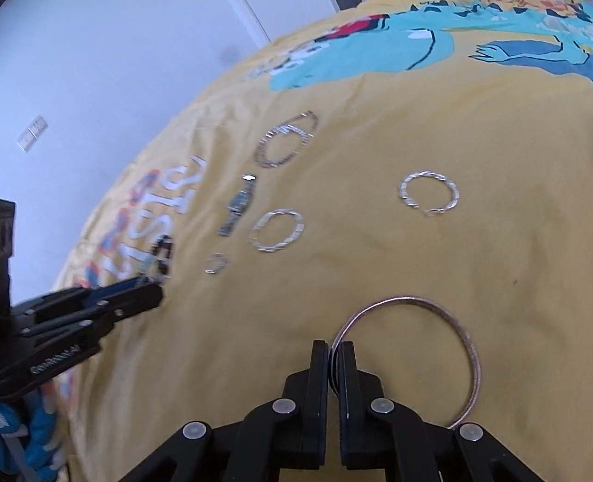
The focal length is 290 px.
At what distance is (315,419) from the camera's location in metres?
0.067

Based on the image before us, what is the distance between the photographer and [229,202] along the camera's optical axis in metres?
0.274

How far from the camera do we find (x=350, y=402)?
0.072 m

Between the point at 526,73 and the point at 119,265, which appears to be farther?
the point at 119,265

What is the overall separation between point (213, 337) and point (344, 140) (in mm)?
186

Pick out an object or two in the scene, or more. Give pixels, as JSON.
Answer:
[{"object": "big bangle", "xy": [460, 330]}]

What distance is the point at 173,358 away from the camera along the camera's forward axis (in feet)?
0.596

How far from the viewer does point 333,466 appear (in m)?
0.096

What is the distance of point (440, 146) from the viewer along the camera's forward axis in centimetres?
18.1

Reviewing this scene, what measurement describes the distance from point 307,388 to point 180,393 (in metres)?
0.125

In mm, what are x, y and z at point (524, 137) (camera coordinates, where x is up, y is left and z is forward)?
(82, -158, 148)

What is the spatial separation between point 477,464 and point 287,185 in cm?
22.6

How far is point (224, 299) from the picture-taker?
194 millimetres

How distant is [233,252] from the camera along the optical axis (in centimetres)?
22.2

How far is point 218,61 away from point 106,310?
210.2 centimetres

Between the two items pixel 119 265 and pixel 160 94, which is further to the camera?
pixel 160 94

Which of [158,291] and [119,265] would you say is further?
[119,265]

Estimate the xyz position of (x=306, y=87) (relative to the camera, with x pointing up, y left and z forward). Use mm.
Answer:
(214, -8, 357)
